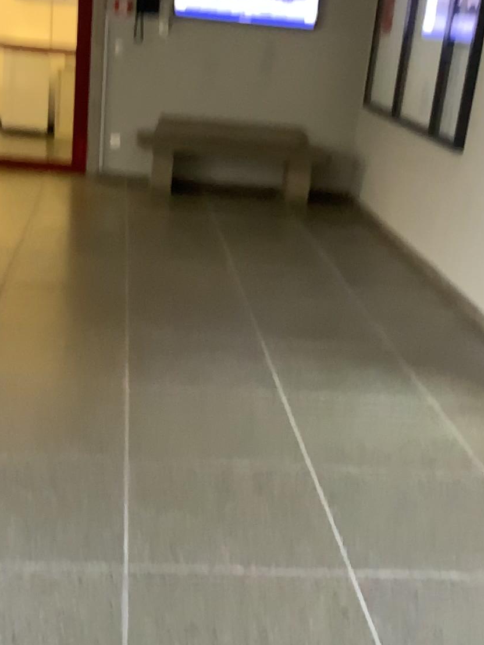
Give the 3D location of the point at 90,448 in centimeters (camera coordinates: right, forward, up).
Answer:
(-54, 336, -45)

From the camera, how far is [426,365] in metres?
4.46

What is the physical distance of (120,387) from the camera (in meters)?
3.87

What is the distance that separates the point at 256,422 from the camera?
3699 mm

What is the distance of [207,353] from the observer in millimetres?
4326

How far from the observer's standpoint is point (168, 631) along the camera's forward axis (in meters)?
2.47

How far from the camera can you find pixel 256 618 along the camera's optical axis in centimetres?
255

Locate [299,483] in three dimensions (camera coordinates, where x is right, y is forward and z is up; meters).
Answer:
(0.20, 3.28, -0.56)

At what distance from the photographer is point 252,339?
4543 millimetres

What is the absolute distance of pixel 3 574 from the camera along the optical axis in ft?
8.59

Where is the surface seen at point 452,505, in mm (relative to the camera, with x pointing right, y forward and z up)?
(724, 3245, -629)

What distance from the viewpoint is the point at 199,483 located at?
3205 millimetres
